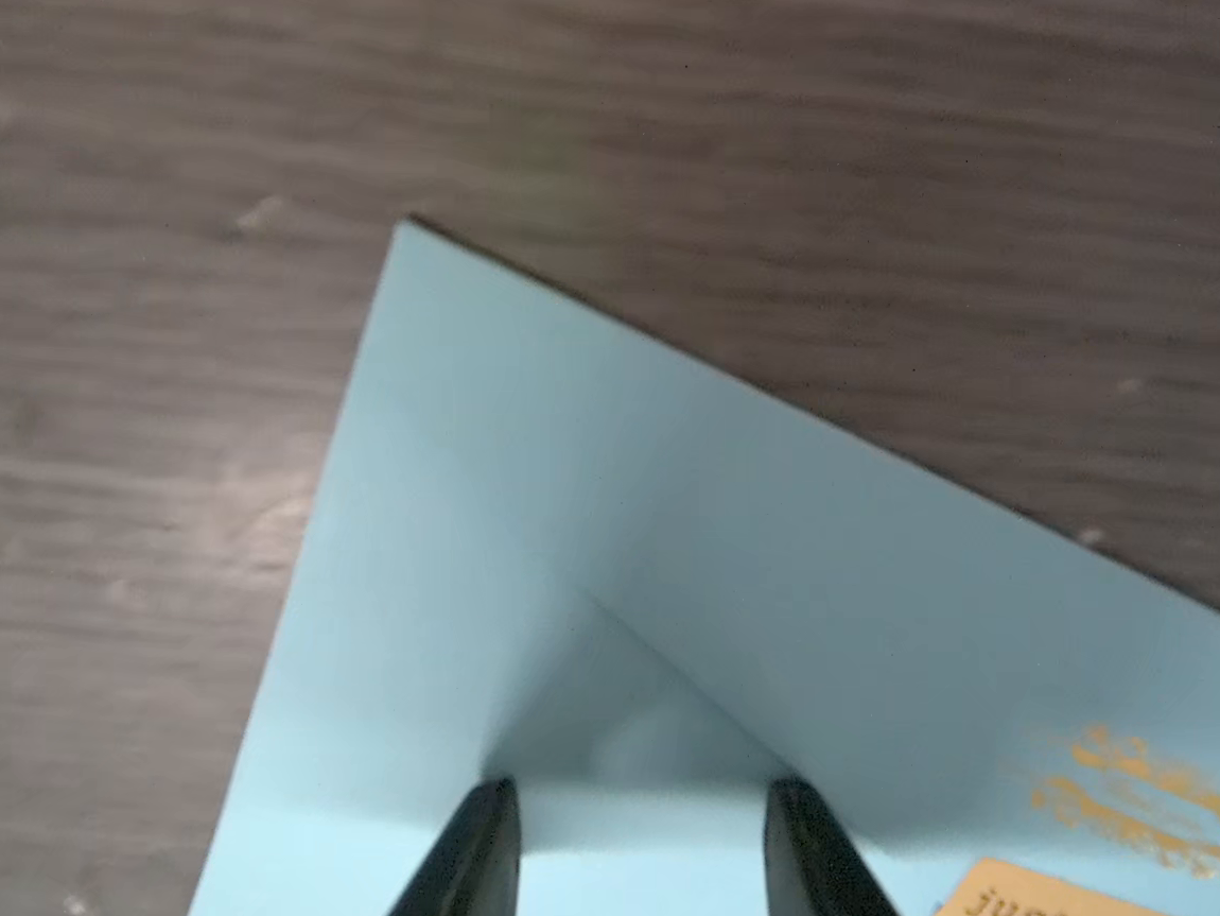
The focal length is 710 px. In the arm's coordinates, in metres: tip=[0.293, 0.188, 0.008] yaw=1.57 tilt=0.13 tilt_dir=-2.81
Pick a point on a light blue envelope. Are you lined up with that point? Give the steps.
Light blue envelope: at (630, 593)
Where the gripper would land: (666, 815)
Error right in the image ≈ -0.004 m
Error up in the image ≈ 0.033 m
Image right, in the arm's axes = (cos(yaw), sin(yaw)) = (cos(1.57), sin(1.57)) = (0.001, 1.000)
Image up, in the arm's axes = (-sin(yaw), cos(yaw)) = (-1.000, 0.001)
Move = error right × image right + error up × image up = -0.004 × (0.001, 1.000) + 0.033 × (-1.000, 0.001) = (-0.033, -0.004) m
Goal = tip + move = (0.293, 0.188) + (-0.033, -0.004) = (0.260, 0.184) m
Length of the move = √((-0.033)² + (-0.004)²) = 0.033 m
Lined up (within 0.02 m)? 0.033 ≥ 0.02, so no
